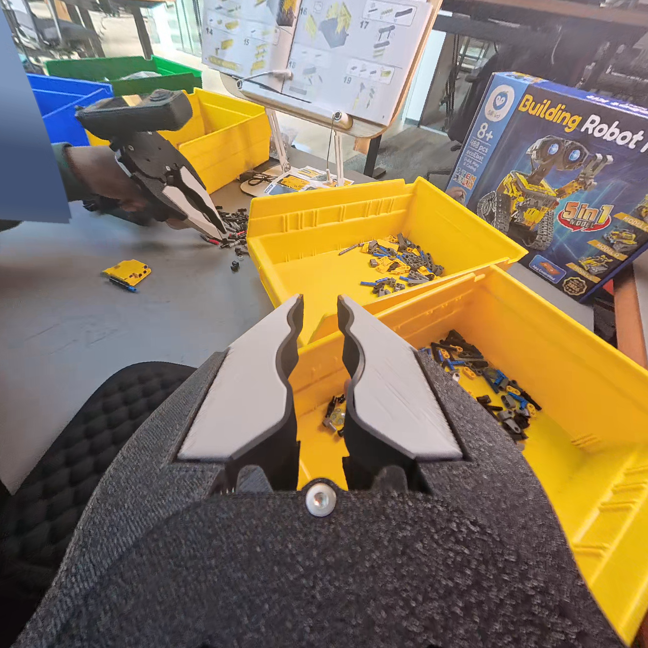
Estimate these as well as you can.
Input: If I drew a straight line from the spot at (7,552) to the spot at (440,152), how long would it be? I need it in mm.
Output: 3626 mm.
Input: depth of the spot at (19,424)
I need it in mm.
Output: 250 mm.
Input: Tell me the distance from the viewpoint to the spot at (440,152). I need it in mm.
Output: 2868 mm.
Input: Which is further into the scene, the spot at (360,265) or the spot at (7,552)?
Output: The spot at (360,265).
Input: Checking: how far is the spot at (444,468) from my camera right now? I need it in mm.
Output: 61 mm.
